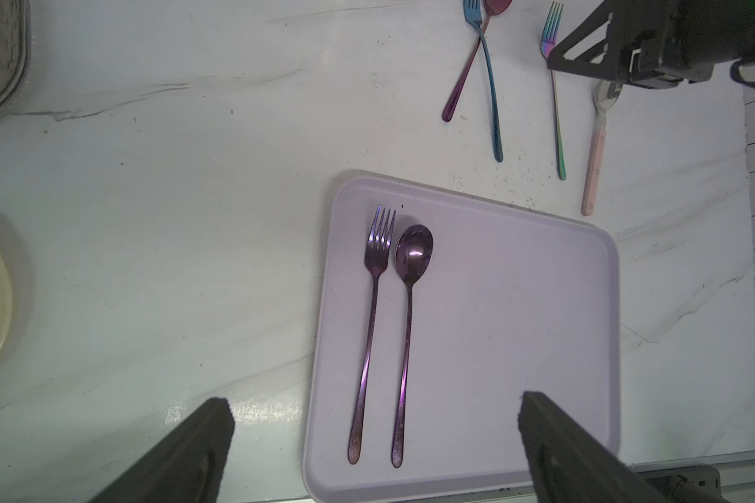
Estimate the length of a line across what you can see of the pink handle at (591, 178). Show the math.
Real span ≈ 12.1 cm
Opposite edges: (586, 215), (600, 129)
Span in the image = √((600 - 586)² + (215 - 129)²) = 87 px
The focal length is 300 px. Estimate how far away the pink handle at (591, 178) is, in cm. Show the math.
Distance from the camera = focal length × real span / span in the image = 300 × 12.1 / 87 = 41.7 cm
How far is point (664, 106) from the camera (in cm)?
46.5
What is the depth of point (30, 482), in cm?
19.9
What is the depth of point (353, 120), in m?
0.295
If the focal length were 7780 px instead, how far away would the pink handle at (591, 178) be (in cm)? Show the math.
Distance from the camera = focal length × real span / span in the image = 7780 × 12.1 / 87 = 1082.0 cm
